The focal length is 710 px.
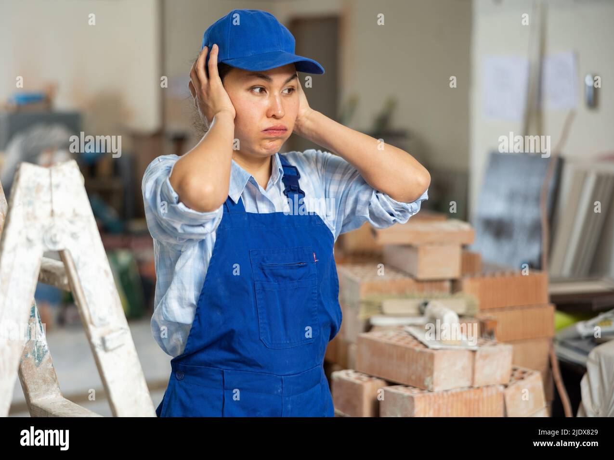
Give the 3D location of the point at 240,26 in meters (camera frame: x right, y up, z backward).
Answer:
(-0.16, 0.48, -1.67)

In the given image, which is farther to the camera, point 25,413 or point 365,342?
point 25,413

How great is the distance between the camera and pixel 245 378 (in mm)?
1643

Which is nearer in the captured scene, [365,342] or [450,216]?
[365,342]

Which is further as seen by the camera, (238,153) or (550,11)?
(550,11)

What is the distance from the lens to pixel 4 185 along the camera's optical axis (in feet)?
20.8

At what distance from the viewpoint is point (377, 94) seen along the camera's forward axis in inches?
296

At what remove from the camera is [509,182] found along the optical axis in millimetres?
5183

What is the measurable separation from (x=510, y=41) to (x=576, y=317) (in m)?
2.82

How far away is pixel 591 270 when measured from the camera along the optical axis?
4.85 meters

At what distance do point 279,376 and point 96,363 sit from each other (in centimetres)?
47

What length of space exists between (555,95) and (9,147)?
4971mm

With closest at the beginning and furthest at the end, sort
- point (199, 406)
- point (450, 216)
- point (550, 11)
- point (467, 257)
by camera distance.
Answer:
point (199, 406), point (467, 257), point (550, 11), point (450, 216)

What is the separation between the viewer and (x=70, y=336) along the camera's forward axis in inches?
233

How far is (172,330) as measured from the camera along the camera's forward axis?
5.50 ft

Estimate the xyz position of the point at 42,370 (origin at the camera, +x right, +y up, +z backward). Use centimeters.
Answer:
(-64, -34, -172)

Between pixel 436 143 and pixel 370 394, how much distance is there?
4757 millimetres

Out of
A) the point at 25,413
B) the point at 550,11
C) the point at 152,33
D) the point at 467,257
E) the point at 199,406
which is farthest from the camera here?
the point at 152,33

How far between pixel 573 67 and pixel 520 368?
10.7ft

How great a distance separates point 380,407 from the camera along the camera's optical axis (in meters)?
2.43

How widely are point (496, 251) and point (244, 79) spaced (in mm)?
3715

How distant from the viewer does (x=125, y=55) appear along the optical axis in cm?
805

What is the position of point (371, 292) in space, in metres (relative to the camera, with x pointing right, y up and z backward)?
(0.26, -0.25, -2.86)
